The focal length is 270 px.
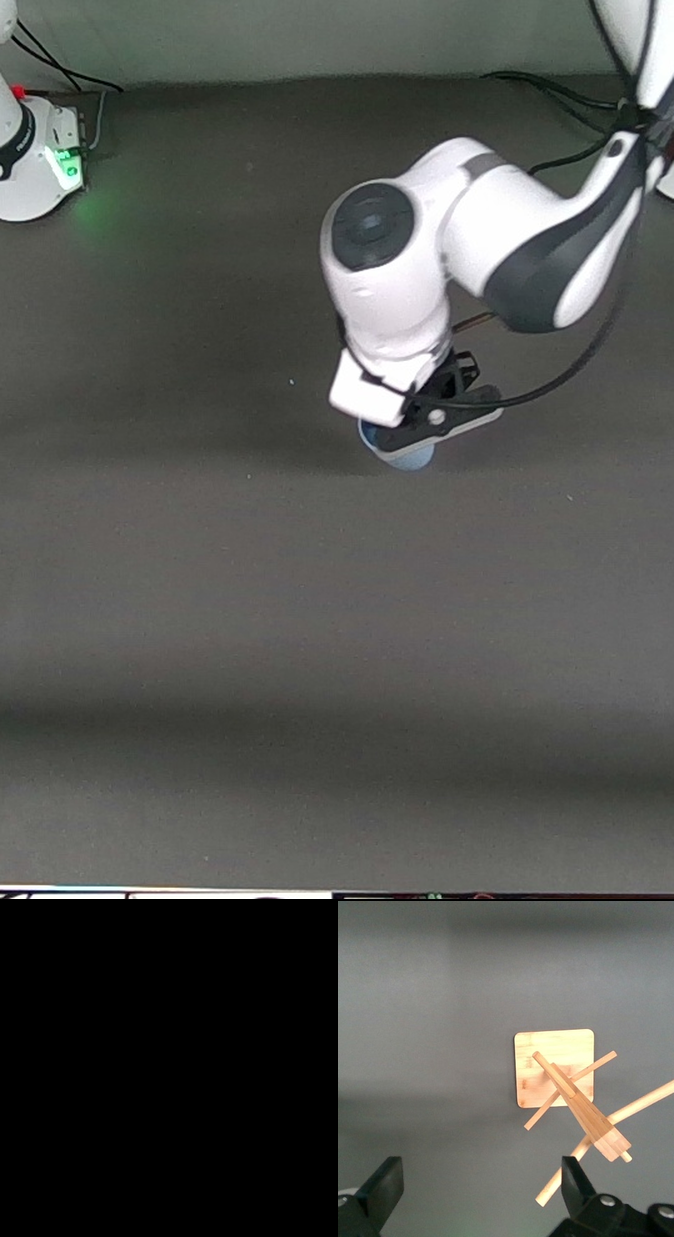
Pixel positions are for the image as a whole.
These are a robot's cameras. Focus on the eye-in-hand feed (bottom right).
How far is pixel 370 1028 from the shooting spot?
561 millimetres

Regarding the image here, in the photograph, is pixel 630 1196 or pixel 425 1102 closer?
pixel 425 1102

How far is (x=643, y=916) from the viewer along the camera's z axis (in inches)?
20.67

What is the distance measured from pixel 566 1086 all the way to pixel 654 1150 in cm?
41.0

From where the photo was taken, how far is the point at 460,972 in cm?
54.1

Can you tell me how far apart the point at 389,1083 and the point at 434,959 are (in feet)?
0.918

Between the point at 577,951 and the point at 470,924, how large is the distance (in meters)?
0.216

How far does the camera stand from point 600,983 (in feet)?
1.796

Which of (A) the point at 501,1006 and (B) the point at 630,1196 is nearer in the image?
(A) the point at 501,1006

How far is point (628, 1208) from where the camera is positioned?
109 mm

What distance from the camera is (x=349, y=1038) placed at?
1.852 feet

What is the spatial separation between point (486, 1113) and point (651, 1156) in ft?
1.257

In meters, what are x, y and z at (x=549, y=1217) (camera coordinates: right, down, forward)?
(0.104, 0.356, 0.648)

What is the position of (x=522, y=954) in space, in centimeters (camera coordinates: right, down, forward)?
(3.3, -22.6, 53.6)

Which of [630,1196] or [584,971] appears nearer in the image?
[584,971]

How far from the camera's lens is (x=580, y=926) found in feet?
1.730

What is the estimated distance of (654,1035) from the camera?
0.568 meters
